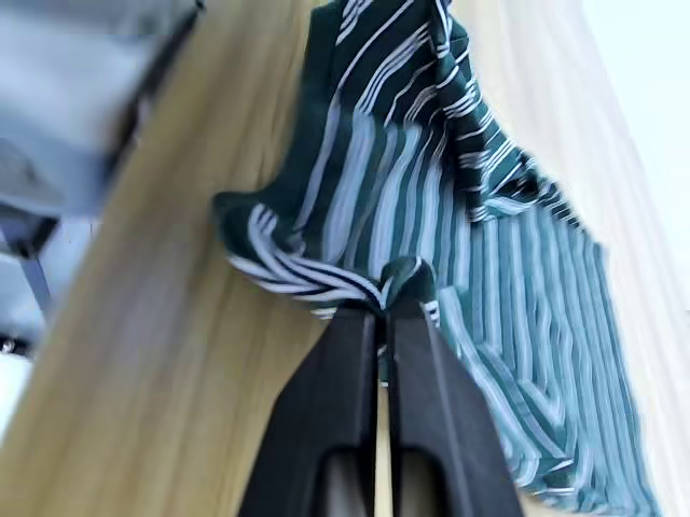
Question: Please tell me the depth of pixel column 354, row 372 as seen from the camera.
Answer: 6.6 cm

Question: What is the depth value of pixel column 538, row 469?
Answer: 20.7 cm

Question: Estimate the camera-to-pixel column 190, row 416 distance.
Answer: 12.8 cm

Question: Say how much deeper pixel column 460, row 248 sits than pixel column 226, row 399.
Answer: 9.4 cm

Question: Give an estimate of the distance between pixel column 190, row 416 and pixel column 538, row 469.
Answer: 20.8 cm

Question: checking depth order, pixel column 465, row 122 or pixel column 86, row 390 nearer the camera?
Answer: pixel column 86, row 390

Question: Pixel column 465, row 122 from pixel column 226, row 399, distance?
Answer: 22.6 cm

